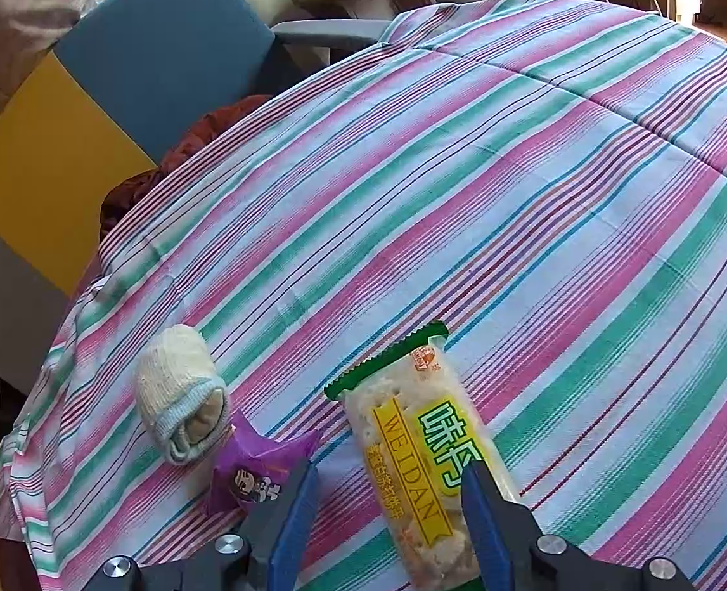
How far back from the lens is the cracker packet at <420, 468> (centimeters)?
12.6

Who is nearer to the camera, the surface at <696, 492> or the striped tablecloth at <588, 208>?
surface at <696, 492>

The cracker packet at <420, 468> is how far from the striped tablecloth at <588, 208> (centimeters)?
15.6

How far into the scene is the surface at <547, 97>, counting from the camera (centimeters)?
23.7

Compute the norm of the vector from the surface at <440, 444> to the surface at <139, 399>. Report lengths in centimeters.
16.6

